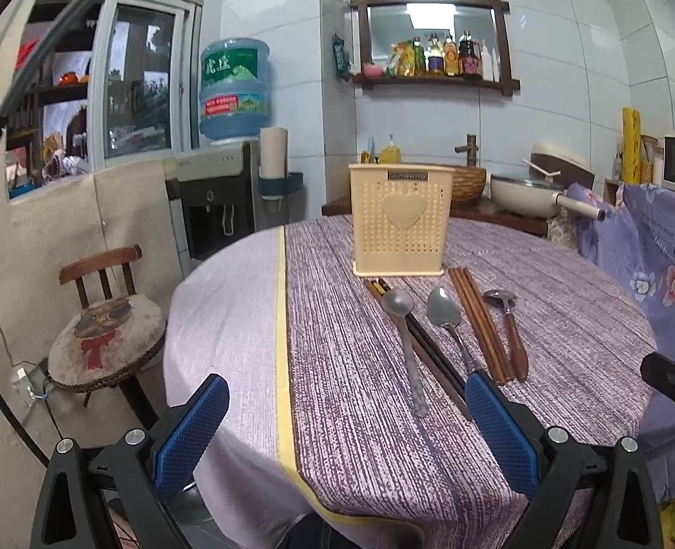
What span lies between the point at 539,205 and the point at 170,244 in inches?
50.31

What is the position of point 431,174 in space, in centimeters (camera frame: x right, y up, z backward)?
(12.0, 13.0, -35.4)

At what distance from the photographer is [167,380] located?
258mm

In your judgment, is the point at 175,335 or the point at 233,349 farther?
the point at 175,335

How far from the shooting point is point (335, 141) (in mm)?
1107

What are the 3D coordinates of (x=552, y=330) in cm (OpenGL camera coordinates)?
(24.1, -5.9, -26.2)

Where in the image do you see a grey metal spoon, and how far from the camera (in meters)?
(406, 343), 0.258 meters

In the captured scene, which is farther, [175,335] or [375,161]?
[375,161]

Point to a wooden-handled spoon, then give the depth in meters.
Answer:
(510,328), 0.256 meters

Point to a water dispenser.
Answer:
(217, 198)

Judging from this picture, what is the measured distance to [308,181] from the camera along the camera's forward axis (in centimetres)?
108.1

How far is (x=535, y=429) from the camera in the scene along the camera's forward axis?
63 mm

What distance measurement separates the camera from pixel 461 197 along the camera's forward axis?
925 mm

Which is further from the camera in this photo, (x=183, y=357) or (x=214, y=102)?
(x=214, y=102)

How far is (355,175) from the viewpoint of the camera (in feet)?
1.184

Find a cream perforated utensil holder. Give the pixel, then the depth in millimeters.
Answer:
(402, 219), 381 millimeters

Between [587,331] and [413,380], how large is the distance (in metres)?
0.235

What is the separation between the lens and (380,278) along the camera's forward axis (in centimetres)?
39.3

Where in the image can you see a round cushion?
(106, 343)

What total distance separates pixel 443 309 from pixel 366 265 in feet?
0.482

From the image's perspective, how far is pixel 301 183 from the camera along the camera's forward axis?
1.027 m

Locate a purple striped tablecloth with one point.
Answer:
(346,314)

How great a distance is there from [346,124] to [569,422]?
4.260 ft
